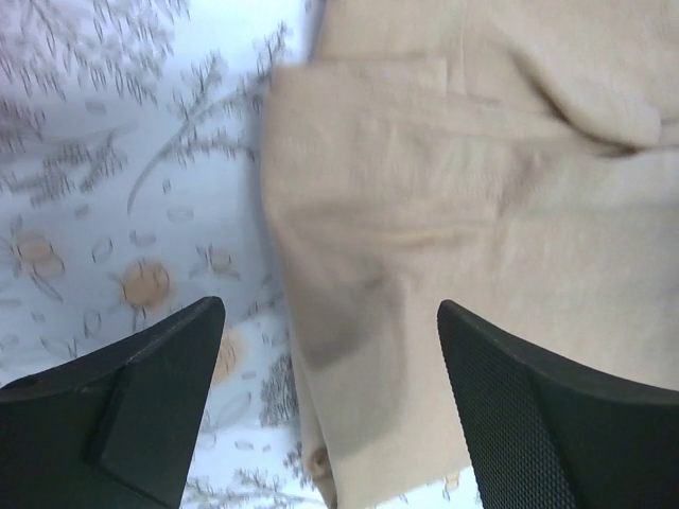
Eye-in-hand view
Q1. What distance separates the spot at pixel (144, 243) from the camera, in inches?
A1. I'd say 6.1 inches.

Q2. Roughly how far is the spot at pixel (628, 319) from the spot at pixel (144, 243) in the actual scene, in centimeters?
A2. Looks like 26.9 centimeters.

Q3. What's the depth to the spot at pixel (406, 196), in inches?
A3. The spot at pixel (406, 196) sits about 6.7 inches away.

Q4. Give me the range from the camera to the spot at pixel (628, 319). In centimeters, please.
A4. Estimated at 24.7 centimeters.

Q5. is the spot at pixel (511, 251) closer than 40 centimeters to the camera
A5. Yes

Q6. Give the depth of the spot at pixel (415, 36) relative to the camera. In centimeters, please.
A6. It's 16.0 centimeters away.

